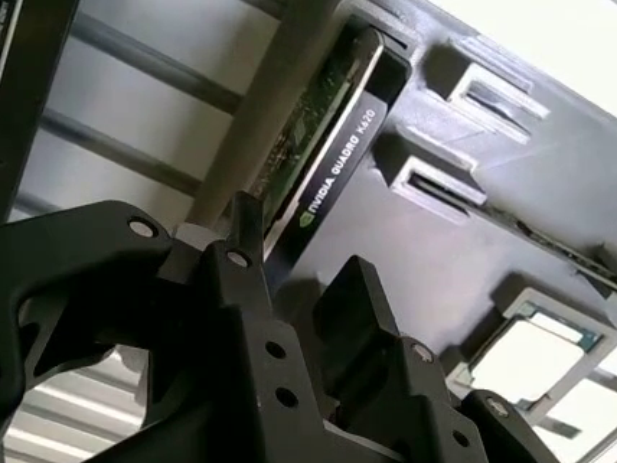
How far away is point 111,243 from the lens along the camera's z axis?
0.315 ft

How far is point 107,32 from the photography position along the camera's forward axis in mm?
209

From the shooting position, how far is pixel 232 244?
0.117 m

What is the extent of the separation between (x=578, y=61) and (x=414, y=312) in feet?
0.402

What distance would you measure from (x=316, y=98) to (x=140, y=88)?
8.5cm

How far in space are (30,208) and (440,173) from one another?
16.9 centimetres

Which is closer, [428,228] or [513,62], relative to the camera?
[513,62]

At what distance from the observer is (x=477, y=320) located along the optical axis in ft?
0.894

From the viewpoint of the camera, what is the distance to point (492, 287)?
0.868 ft

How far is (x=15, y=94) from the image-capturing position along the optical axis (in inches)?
7.80

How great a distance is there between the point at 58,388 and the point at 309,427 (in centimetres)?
25.5

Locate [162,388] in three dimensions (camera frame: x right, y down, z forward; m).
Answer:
(-0.026, 0.028, 0.098)

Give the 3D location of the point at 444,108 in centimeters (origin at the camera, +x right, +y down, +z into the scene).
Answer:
(5.2, -4.7, 22.5)

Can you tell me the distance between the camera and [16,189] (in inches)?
8.41

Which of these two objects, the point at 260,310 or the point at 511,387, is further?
the point at 511,387

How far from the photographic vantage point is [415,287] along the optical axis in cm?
26.2

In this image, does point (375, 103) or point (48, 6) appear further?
point (48, 6)

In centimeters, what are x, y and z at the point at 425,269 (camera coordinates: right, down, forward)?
(5.2, 1.7, 25.8)

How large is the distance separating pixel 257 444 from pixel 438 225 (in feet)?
0.637

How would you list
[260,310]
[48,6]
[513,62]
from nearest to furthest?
[260,310], [48,6], [513,62]

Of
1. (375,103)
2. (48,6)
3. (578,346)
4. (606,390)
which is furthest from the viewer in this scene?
(606,390)

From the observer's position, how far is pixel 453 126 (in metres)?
0.228

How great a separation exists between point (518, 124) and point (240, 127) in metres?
0.102
